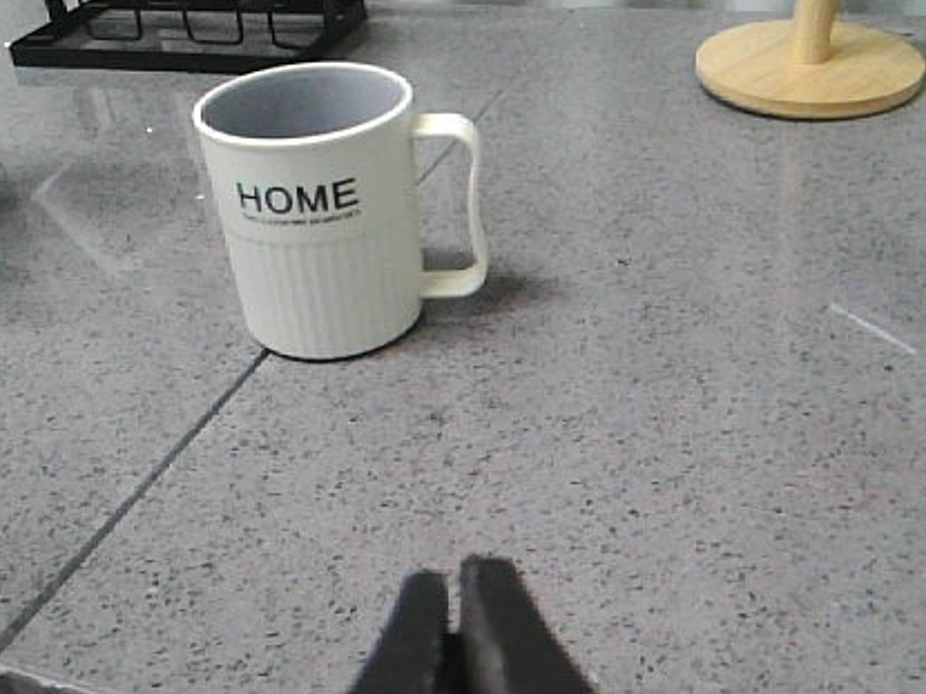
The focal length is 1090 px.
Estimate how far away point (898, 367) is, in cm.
39.9
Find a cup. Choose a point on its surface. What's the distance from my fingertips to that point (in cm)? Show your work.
Where the fingertips would meet: at (471, 650), depth ≈ 11.7 cm
Cup: at (309, 143), depth ≈ 37.1 cm
Ahead = object depth − fingertip depth = 37.1 − 11.7 = 25.4 cm
Right of the fingertips ≈ -5.4 cm
Down from the fingertips ≈ -10.3 cm
Distance = √(ahead² + right² + down²) = √(25.4² + (-5.4)² + (-10.3)²) = 27.9 cm
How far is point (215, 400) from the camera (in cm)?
41.6
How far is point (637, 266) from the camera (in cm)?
47.7
